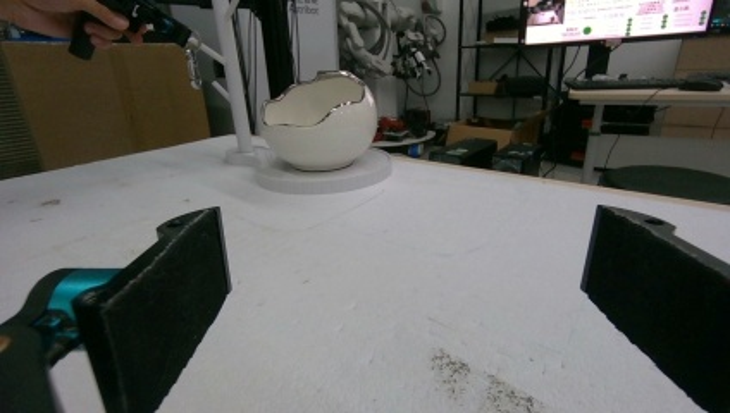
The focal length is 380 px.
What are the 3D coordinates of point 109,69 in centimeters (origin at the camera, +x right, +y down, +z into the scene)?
(-76.8, -41.1, 111.8)

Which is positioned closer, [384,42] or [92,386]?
[92,386]

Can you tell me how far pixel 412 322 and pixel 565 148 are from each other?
2.660m

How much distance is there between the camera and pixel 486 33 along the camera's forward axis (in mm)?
2947

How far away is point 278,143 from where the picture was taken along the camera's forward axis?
40.9 centimetres

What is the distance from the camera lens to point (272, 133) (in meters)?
0.404

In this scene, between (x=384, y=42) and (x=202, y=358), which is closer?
(x=202, y=358)

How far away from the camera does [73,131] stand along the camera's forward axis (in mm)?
1072

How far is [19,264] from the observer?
280 mm

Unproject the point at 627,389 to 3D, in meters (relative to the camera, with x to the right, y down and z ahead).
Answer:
(0.108, 0.075, 0.152)

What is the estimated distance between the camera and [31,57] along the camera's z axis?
0.978 metres

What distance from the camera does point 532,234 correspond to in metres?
0.285

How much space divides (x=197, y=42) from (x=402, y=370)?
48.5cm

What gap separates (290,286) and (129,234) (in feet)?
0.586

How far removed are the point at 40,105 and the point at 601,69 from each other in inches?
77.67

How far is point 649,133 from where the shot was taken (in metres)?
2.263

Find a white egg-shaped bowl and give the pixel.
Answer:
(317, 121)

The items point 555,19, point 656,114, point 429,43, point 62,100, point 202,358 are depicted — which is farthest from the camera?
point 429,43
